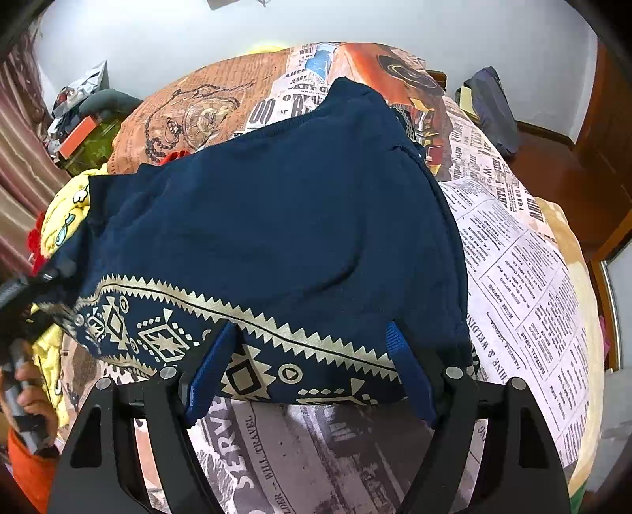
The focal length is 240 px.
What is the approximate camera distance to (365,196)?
11.9 centimetres

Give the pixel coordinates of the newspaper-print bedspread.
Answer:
[525, 277]

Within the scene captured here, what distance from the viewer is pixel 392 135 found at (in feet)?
0.43

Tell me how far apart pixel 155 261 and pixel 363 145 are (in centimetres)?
13.3

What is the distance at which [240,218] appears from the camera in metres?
0.12

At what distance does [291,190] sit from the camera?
125mm

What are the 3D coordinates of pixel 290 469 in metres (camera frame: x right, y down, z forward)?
(-0.009, 0.103, 0.089)

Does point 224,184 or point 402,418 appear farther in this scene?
point 224,184

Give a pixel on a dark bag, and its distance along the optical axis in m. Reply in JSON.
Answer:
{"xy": [490, 107], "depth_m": 0.687}

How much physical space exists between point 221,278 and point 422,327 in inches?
3.73

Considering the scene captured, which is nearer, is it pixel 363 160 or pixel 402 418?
pixel 402 418

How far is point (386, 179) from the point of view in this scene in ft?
0.40

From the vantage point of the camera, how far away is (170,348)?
0.11m

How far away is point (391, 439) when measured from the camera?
3.66 inches

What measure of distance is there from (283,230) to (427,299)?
7.6 centimetres

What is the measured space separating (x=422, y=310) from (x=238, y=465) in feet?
0.40

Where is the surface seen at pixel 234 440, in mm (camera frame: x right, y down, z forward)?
(-39, 95, 100)

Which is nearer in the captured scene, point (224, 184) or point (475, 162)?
point (224, 184)

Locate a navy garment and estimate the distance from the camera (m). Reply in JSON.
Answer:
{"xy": [284, 222], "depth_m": 0.119}

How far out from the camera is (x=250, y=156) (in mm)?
138
